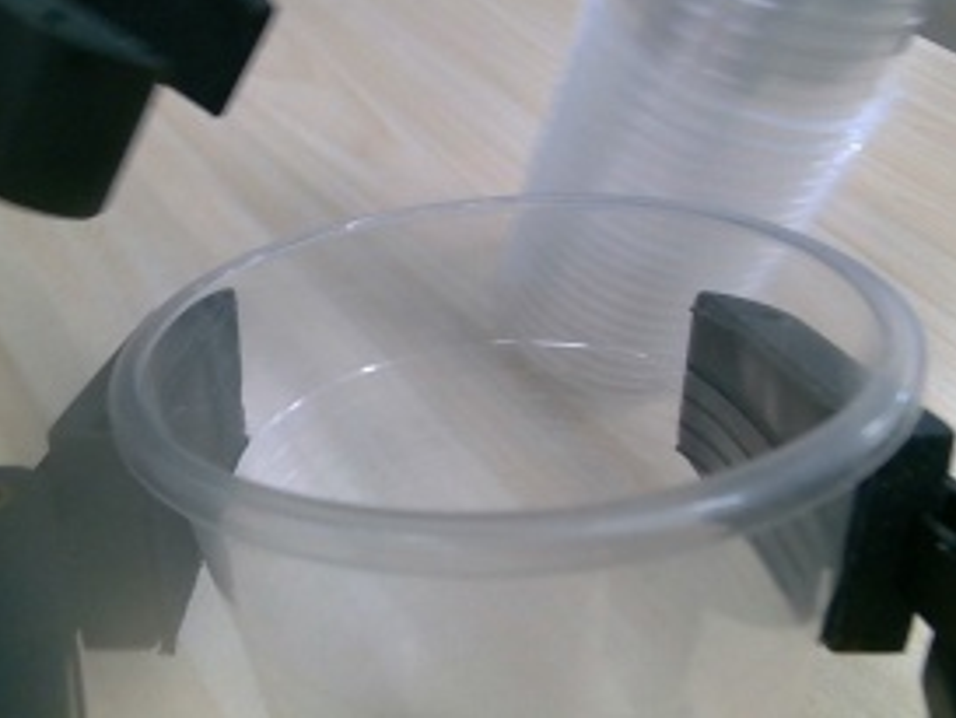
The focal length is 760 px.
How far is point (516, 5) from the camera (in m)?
0.379
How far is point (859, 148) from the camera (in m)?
0.331
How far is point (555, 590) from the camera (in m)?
0.063
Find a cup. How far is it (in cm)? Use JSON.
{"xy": [485, 555], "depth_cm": 6.1}
